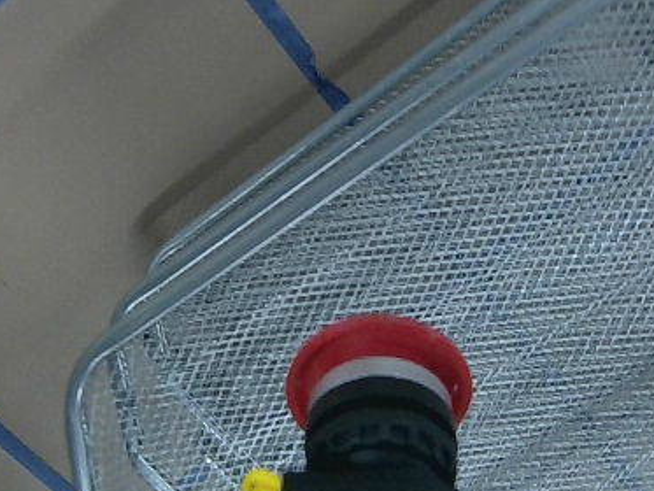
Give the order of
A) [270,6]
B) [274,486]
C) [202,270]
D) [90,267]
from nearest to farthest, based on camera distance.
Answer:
[274,486] → [202,270] → [270,6] → [90,267]

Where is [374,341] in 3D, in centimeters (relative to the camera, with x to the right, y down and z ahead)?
(1.0, 2.0, 16.7)

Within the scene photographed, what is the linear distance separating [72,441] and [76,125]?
0.180 meters

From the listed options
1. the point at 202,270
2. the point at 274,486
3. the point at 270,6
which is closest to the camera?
the point at 274,486

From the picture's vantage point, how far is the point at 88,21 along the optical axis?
0.354 metres

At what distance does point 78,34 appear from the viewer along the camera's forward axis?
1.166ft

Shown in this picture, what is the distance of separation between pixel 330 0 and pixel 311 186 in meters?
0.155

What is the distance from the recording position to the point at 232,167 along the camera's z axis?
1.253 ft

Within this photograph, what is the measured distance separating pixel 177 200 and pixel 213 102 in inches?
1.93

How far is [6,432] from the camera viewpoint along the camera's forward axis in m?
0.412

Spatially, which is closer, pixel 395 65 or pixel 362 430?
pixel 362 430

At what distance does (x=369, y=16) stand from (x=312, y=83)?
38 mm

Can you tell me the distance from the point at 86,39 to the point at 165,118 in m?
0.047

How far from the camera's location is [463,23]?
0.363 metres

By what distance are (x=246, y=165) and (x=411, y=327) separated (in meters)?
0.228

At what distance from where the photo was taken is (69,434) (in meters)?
0.228

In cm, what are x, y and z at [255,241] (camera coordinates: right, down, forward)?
(-2.1, -0.1, 24.1)

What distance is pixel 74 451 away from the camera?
23.0 centimetres

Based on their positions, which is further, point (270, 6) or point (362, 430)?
point (270, 6)

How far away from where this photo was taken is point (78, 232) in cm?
38.3

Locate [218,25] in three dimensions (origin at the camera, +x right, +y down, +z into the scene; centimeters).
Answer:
(-4.8, -9.6, 36.1)

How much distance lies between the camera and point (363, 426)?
5.80 inches

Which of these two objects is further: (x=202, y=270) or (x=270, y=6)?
(x=270, y=6)
